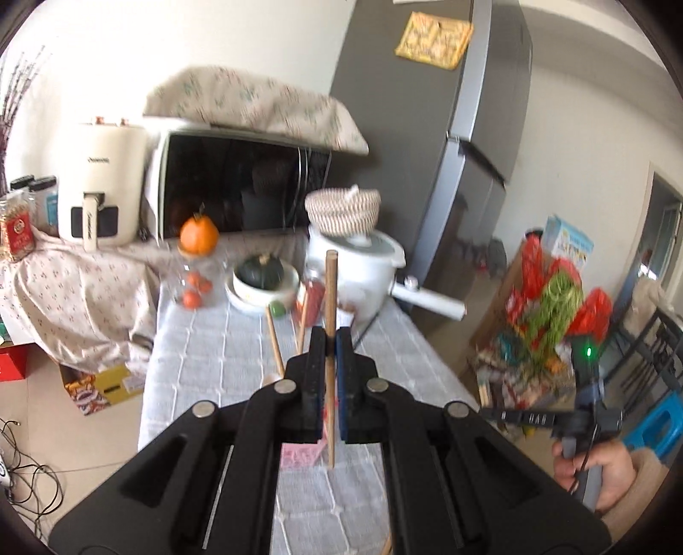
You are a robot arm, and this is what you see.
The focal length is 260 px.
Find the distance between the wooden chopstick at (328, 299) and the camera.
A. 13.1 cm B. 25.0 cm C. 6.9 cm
A
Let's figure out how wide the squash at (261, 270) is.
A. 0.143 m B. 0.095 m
B
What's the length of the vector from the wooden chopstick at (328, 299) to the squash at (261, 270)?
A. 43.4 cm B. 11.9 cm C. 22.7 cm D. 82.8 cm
A
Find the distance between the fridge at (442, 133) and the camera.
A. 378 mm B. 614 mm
B
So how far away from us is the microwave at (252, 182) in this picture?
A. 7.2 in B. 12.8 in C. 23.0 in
C
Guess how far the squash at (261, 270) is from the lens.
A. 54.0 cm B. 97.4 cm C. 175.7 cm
A
